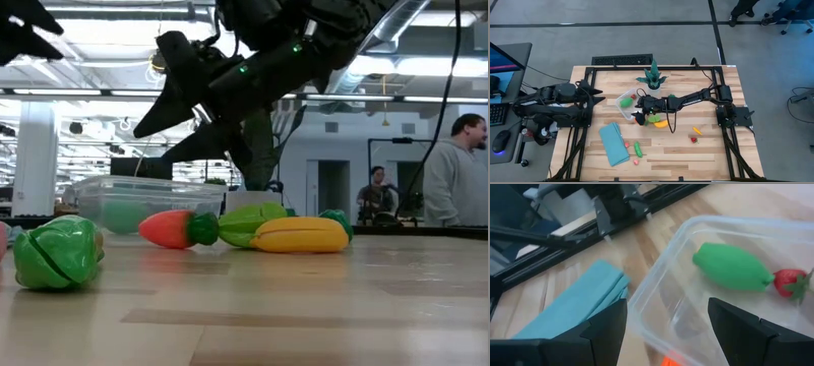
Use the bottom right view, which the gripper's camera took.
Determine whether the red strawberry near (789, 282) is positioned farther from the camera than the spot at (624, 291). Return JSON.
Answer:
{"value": false}
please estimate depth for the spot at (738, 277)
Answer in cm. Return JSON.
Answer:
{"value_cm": 18.6}
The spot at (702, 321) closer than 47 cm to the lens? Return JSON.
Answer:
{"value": true}
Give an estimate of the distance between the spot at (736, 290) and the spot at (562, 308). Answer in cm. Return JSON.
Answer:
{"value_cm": 27.6}
